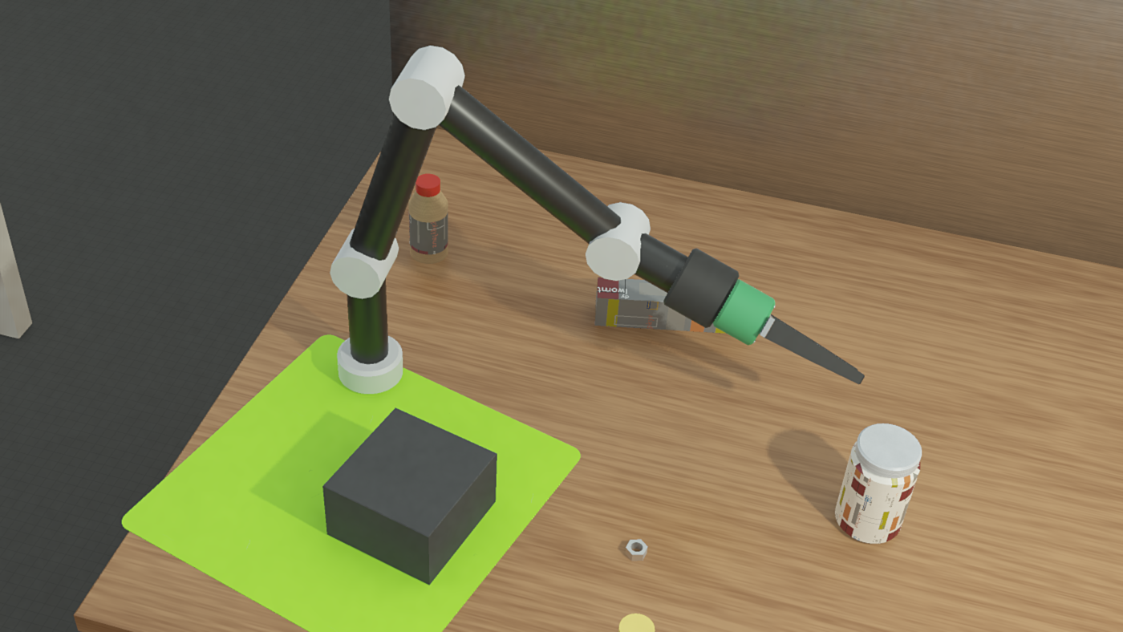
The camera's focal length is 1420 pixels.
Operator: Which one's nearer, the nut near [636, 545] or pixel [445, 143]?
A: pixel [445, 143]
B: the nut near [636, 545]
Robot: B: the nut near [636, 545]
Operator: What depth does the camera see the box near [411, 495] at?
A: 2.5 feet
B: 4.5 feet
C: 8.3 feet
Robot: B: 4.5 feet
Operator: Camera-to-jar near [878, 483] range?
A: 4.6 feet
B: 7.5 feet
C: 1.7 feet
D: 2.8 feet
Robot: A: 4.6 feet
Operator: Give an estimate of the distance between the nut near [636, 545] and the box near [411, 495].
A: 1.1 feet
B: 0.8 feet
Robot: B: 0.8 feet
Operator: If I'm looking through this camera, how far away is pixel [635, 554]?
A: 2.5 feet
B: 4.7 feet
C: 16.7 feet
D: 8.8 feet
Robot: B: 4.7 feet
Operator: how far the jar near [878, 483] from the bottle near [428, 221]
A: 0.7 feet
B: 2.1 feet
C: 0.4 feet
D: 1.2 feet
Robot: B: 2.1 feet
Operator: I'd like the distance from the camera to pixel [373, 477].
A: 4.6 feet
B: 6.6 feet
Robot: A: 4.6 feet
